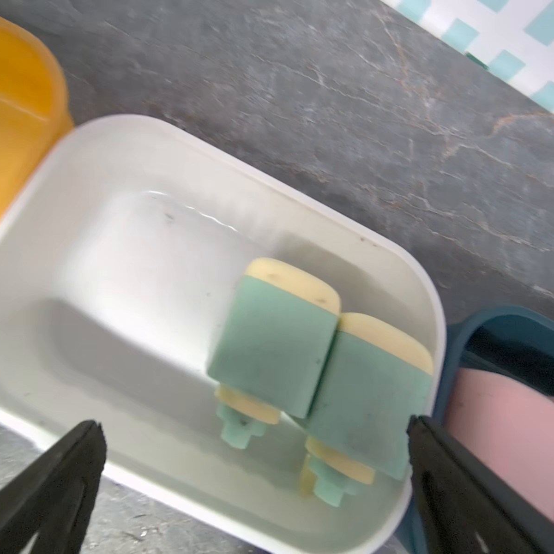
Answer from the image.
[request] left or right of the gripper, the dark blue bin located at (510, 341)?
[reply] Confirmed: right.
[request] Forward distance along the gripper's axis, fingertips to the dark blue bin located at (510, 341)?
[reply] It's 11.6 cm.
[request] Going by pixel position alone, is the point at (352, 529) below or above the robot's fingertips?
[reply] In the photo, the point at (352, 529) is below the robot's fingertips.
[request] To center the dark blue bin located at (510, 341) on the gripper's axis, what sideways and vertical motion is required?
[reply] It's 18.3 cm right and 5.5 cm down in the gripper's frame.
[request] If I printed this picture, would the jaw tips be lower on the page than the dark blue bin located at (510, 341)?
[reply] Yes.
